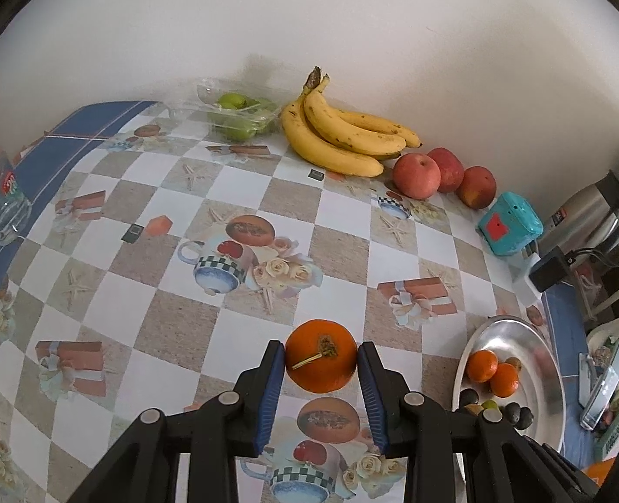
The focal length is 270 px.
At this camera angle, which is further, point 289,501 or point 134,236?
point 134,236

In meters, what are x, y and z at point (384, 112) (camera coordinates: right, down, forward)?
(0.132, -0.255, 0.423)

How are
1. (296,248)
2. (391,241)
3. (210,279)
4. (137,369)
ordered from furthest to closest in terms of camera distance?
(391,241), (296,248), (210,279), (137,369)

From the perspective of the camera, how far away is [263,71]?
40.1 centimetres

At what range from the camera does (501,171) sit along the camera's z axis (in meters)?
0.44

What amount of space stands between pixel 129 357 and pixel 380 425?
0.700 feet

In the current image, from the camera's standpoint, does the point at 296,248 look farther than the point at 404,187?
No

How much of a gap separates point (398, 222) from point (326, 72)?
0.957 ft

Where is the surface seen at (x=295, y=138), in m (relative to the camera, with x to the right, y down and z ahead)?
(-0.020, -0.162, 0.359)

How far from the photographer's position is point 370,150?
35.3cm

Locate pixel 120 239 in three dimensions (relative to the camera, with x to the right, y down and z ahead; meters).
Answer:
(-0.208, -0.018, 0.241)

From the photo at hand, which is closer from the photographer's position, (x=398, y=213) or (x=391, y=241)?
(x=391, y=241)

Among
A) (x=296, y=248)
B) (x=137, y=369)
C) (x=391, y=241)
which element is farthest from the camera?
(x=391, y=241)

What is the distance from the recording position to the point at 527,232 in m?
0.31

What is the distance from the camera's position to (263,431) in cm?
6.4

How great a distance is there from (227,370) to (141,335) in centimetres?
8.5

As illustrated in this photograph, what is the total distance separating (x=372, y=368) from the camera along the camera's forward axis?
0.289ft

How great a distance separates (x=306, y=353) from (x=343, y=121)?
332mm

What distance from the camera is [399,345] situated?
240 mm

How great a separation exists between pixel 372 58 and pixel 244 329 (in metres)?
0.45

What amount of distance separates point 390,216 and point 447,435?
31.6 centimetres

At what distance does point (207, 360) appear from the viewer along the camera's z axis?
7.73 inches

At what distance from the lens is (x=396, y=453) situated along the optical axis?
5.6cm
